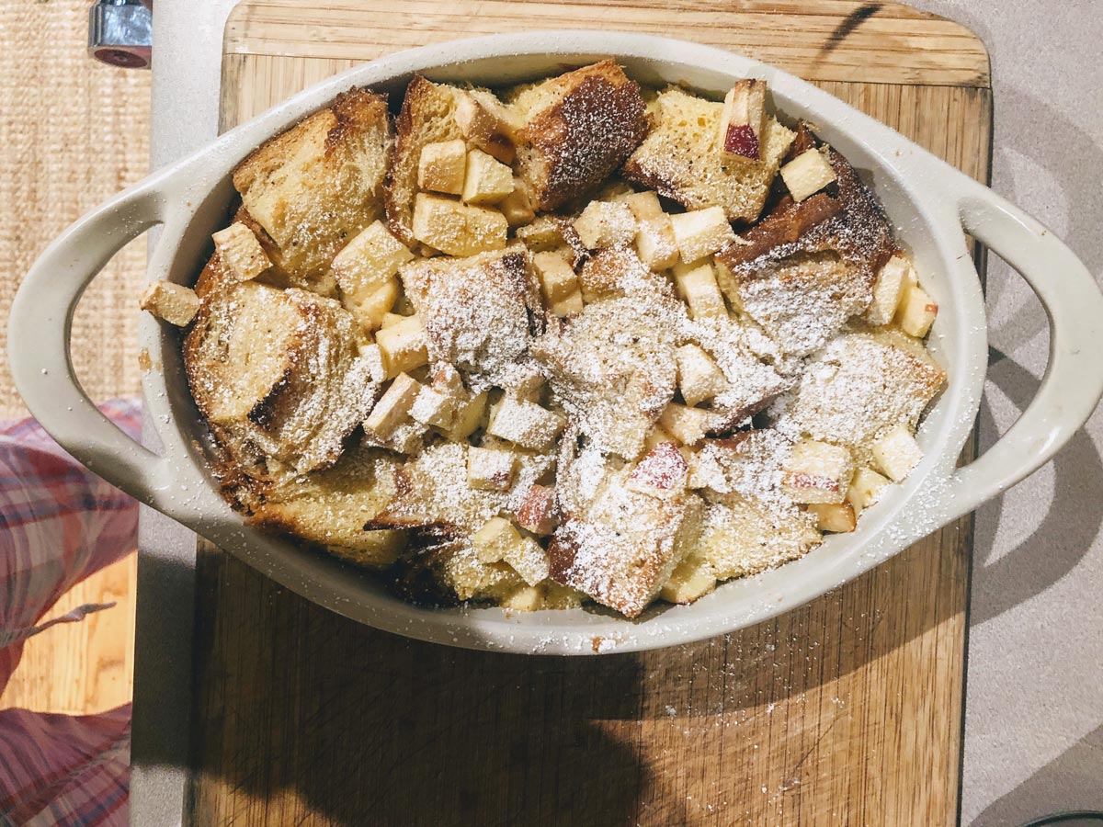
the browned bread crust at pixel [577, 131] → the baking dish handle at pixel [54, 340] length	19.0 cm
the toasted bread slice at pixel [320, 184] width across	4.8 cm
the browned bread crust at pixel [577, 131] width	4.2 cm
